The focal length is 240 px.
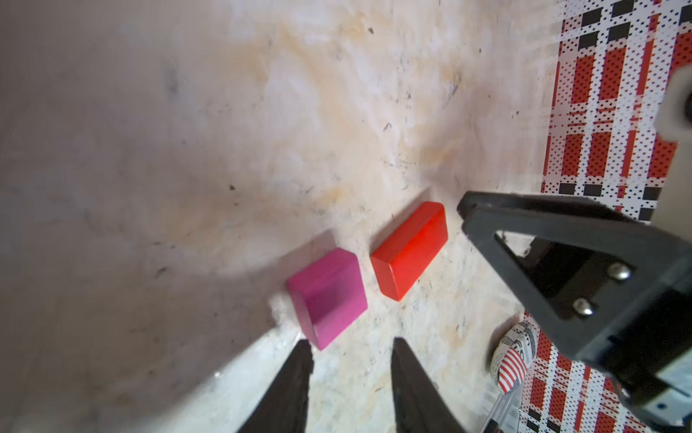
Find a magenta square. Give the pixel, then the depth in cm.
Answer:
[327,296], 10.4 cm

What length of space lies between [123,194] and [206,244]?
0.083 ft

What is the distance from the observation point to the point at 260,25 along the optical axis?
0.083m

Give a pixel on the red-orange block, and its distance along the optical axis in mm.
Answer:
(410, 249), 141 mm

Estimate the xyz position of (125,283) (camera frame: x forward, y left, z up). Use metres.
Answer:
(0.069, 0.063, -0.019)

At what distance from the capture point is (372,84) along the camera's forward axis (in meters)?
0.121

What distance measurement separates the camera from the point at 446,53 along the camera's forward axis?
16.3cm

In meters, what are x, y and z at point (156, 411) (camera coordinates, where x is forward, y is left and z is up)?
(0.079, 0.063, -0.060)

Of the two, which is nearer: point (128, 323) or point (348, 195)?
point (128, 323)

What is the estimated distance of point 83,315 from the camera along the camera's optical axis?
6.4 cm

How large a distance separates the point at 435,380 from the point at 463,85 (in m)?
0.242

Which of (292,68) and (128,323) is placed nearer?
(128,323)

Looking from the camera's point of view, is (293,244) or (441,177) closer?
(293,244)

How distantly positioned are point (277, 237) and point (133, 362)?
0.180 ft

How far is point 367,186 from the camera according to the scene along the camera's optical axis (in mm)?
129

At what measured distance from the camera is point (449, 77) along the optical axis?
0.169 metres

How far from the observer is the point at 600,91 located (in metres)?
0.402

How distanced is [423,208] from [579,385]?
601mm

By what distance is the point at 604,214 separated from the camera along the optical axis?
14.1 cm
